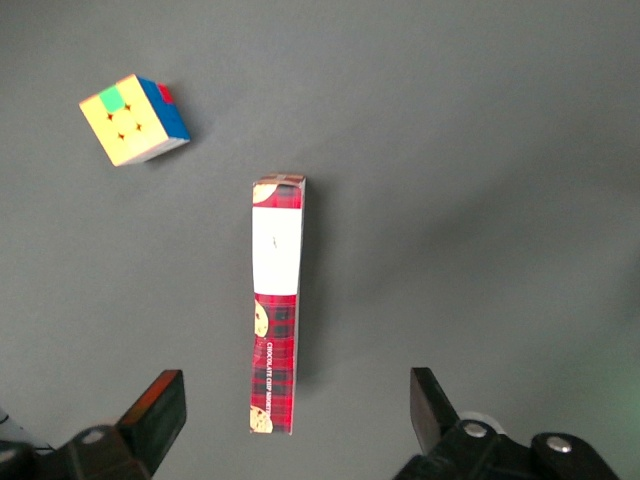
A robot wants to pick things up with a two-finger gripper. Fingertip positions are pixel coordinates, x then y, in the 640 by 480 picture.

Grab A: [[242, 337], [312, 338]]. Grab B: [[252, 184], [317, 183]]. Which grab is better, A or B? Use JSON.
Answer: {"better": "A", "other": "off_balance"}

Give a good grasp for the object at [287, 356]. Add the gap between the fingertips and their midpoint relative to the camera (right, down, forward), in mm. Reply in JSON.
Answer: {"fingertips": [[248, 306], [309, 310]], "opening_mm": 57, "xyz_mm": [-41, 59, 364]}

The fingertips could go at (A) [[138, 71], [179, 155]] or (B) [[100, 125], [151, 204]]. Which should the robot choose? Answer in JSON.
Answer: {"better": "A", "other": "finger_hits_object"}

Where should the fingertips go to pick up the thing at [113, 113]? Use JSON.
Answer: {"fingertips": [[135, 71], [147, 173]]}

